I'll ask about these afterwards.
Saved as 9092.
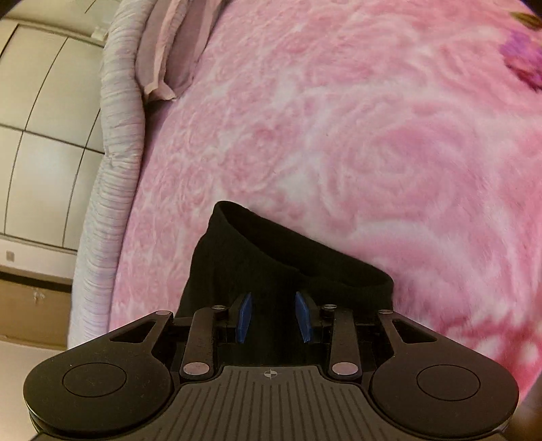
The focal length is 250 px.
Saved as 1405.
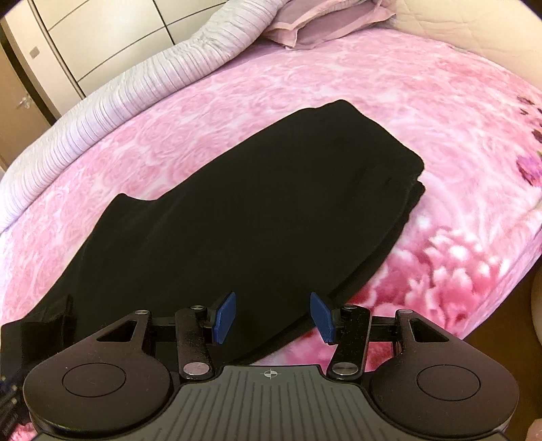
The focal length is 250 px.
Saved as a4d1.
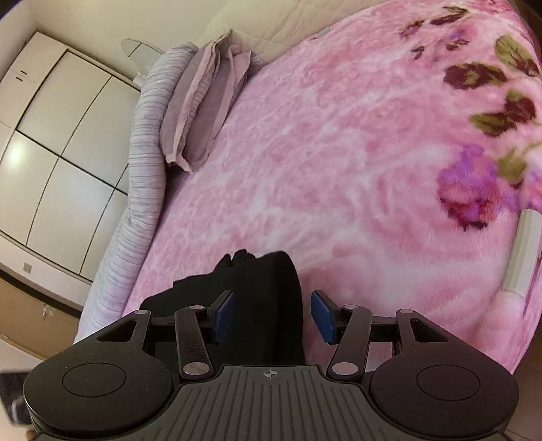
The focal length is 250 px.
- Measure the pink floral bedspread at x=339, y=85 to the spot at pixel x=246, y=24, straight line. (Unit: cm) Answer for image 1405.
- 43.6 cm
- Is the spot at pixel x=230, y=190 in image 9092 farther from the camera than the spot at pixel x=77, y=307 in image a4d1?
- no
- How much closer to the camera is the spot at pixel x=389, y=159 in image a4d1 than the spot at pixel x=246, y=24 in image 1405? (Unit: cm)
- 38.8 cm
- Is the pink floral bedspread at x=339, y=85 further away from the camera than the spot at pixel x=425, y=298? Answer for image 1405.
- yes
